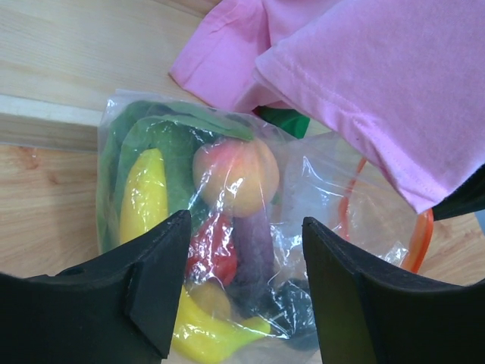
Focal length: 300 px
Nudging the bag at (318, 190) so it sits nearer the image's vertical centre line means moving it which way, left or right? Left.
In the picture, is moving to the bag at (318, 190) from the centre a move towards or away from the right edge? Towards.
